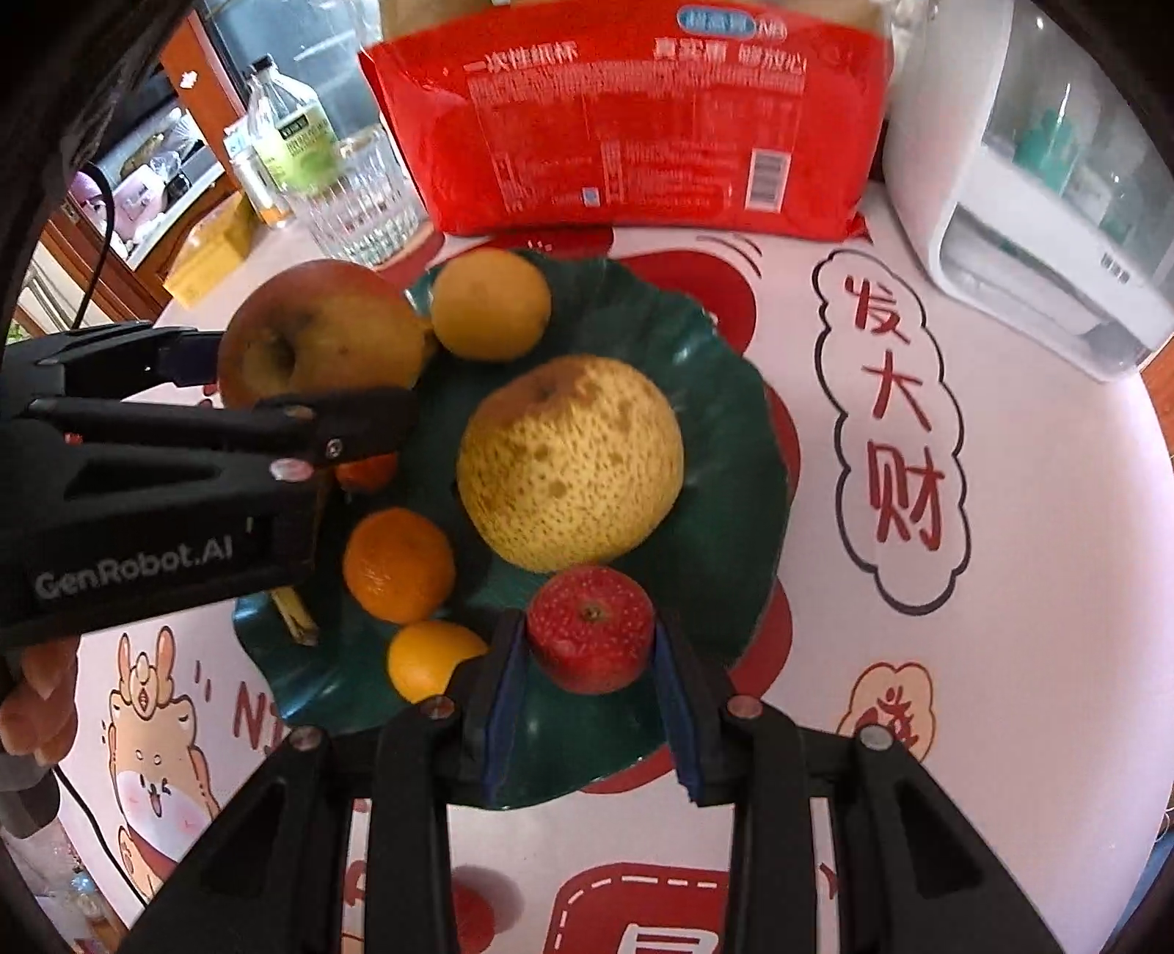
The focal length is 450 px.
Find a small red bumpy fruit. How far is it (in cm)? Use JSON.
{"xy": [588, 621], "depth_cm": 10.7}
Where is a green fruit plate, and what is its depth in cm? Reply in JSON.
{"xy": [706, 564], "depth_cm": 13.8}
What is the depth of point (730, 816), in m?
0.123
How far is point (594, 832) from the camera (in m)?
0.127
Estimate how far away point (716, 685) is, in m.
0.087
